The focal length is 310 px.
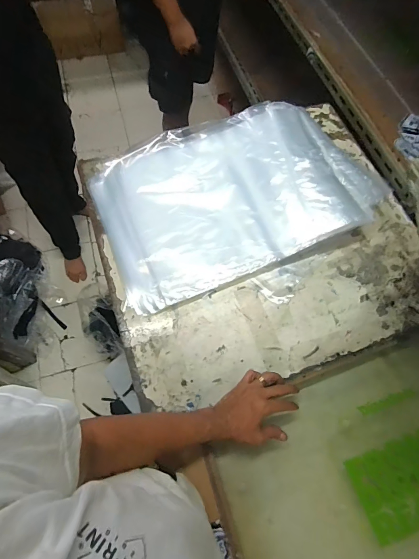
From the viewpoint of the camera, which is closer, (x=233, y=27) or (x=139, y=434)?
(x=139, y=434)

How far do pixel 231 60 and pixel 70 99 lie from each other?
1.056m

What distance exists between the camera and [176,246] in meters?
0.671

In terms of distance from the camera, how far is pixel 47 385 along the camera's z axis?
1295mm

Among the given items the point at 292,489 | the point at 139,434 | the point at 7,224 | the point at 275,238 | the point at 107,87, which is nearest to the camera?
the point at 139,434

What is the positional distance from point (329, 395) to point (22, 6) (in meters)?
1.315

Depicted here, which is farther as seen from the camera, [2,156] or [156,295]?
[2,156]

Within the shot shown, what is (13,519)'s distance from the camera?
0.161 meters

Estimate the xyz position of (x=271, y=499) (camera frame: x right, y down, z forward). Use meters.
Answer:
(0.109, 0.387, 0.553)

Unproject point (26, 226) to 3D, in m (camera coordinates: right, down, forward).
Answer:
(-0.899, -0.259, 1.544)

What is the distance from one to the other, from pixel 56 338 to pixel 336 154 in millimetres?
1263

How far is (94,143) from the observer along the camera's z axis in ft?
6.020

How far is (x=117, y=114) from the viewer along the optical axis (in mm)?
1862

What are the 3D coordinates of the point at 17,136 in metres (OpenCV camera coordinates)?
(-0.688, -0.512, 1.127)

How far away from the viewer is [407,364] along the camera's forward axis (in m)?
0.636

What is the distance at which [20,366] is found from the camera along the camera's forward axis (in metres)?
1.284

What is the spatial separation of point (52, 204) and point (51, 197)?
34 millimetres

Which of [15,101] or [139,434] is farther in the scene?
[15,101]

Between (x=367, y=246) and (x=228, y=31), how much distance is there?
1.217 meters

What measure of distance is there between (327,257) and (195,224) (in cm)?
29.9

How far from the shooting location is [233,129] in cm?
77.5

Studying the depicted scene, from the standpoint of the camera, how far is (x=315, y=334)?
628mm

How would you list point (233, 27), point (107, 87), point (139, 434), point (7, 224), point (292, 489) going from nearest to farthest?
point (139, 434)
point (292, 489)
point (233, 27)
point (7, 224)
point (107, 87)
